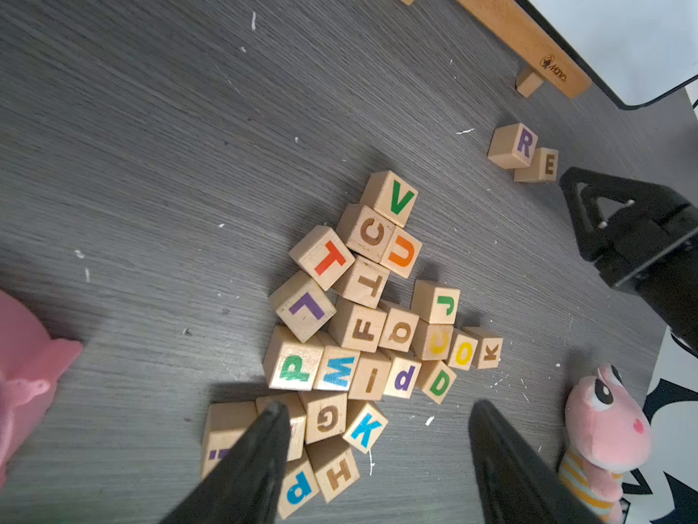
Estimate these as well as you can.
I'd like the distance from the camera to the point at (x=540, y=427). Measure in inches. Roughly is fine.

I'd say 16 in.

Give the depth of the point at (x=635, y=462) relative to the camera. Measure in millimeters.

The camera is 348 mm from the point at (x=635, y=462).

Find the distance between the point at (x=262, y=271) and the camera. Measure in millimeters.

It's roughly 205 mm from the lens.

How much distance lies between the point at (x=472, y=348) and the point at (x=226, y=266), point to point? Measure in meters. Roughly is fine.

About 0.22 m, straight-line.

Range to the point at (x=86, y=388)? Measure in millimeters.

It's about 175 mm away.

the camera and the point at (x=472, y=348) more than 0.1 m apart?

yes

